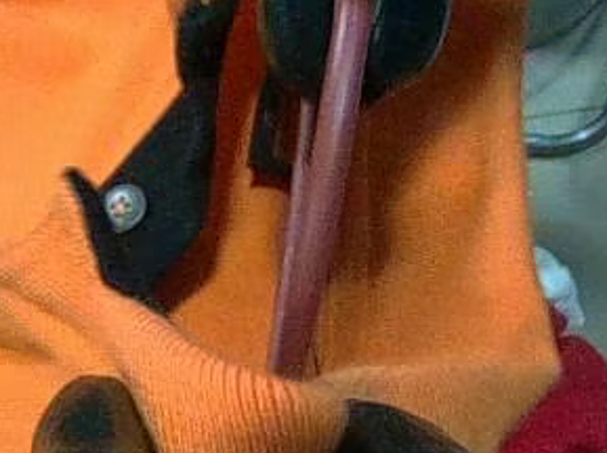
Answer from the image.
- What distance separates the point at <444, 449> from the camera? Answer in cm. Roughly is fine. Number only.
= 8
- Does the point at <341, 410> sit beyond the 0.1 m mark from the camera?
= no
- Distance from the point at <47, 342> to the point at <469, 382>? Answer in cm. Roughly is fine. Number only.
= 6
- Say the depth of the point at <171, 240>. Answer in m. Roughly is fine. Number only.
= 0.14
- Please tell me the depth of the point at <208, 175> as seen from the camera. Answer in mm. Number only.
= 143
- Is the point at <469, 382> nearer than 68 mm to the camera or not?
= no
